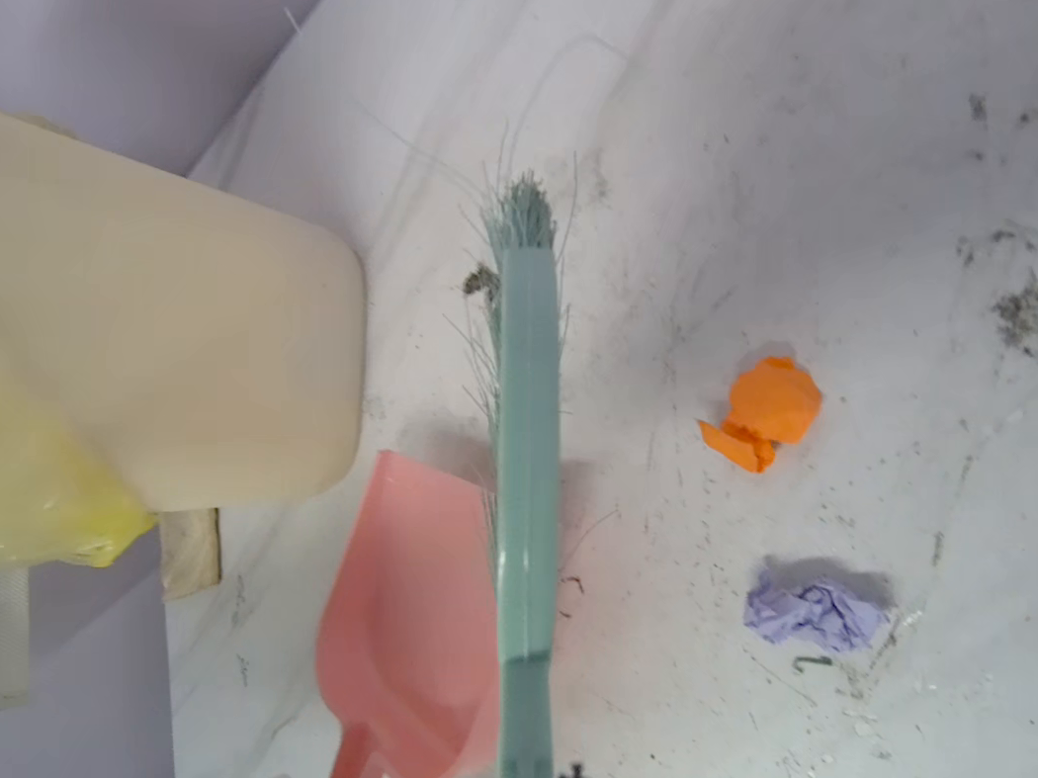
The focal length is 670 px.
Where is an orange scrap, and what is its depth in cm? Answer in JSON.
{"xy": [774, 391], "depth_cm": 25.4}
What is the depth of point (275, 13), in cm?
55.1
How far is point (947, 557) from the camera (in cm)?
22.6
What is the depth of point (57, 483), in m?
0.329
